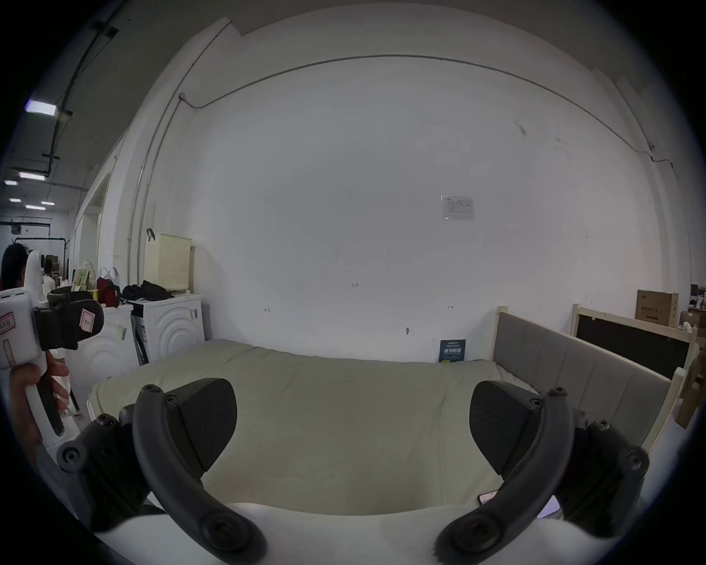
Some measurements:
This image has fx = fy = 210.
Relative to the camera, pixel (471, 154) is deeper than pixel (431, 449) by 0.7 metres.
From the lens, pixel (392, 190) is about 1.3 metres away.
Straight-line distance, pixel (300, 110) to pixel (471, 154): 1.4 metres.
